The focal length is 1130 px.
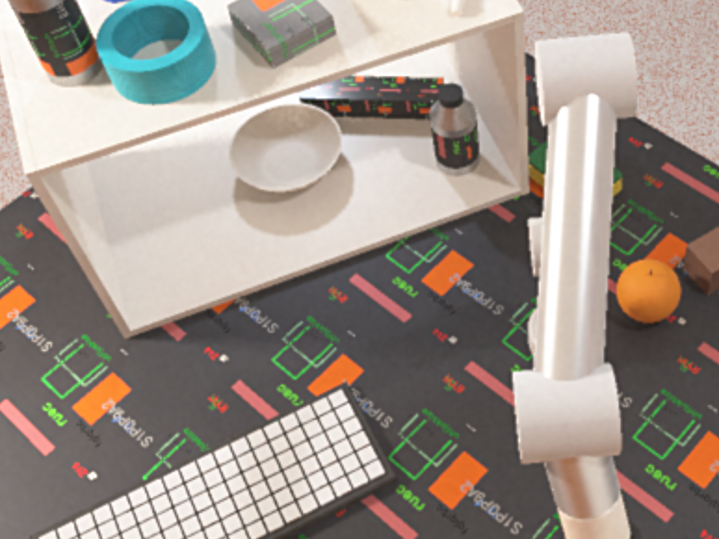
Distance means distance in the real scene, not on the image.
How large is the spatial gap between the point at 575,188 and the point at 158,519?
66.9 centimetres

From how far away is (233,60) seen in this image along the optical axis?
115.5cm

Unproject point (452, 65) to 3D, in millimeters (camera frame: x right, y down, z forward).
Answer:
(125, -276, 1515)

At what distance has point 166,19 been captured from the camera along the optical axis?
45.66 inches

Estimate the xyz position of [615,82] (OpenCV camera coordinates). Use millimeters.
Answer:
(168, -123, 723)

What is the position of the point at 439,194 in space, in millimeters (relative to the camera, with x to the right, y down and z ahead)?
(99, -93, 1396)

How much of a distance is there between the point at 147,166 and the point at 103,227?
0.351 feet

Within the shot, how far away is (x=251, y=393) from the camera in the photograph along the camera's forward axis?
4.231 ft

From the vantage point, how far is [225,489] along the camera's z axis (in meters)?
1.210

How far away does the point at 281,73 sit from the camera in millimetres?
1136

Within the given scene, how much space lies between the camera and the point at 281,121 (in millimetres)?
1474

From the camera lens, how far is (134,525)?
1.205m

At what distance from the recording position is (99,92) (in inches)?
45.43

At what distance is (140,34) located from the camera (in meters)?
1.168

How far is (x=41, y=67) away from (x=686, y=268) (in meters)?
0.740

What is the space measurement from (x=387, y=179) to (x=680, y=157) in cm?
37.3
